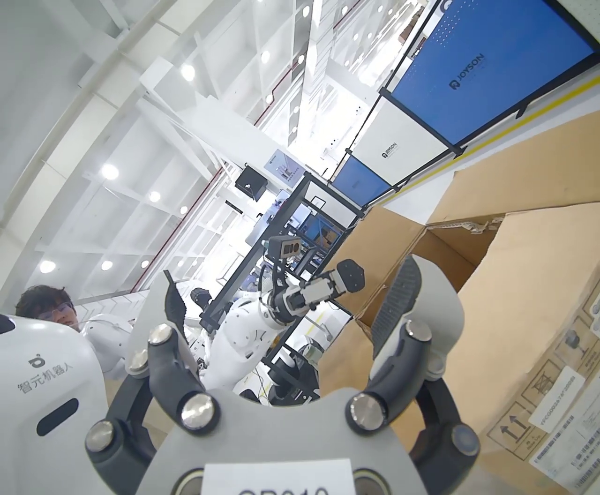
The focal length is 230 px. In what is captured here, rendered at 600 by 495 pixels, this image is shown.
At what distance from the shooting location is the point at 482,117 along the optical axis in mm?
1972

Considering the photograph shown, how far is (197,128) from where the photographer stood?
3650 mm

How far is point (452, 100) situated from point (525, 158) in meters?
2.526

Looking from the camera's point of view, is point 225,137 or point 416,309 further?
point 225,137

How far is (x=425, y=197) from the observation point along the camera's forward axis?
247.8 centimetres

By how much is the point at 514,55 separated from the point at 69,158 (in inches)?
190.85

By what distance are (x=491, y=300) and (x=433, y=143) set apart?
3039mm

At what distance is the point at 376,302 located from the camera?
1.461 feet

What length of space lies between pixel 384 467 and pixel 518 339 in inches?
7.68

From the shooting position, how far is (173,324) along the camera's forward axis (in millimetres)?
87

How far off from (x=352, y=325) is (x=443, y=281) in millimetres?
398

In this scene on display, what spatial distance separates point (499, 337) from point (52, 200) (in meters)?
4.364

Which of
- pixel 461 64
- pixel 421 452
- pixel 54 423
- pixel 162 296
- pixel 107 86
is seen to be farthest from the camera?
pixel 107 86

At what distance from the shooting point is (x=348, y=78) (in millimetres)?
4784

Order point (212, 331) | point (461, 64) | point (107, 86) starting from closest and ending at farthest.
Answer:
point (212, 331), point (461, 64), point (107, 86)

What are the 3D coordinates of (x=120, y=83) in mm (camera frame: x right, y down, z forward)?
(-2360, -2334, 2905)

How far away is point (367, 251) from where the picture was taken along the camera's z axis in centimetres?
48.4

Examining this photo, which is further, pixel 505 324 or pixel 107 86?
pixel 107 86

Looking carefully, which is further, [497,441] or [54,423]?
[54,423]

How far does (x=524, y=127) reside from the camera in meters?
1.562

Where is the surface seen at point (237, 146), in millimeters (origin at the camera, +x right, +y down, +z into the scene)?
(-893, -1690, 3652)

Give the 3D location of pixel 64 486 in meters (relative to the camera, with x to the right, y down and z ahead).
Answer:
(-0.276, 0.283, 0.239)

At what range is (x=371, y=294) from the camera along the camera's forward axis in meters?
0.455
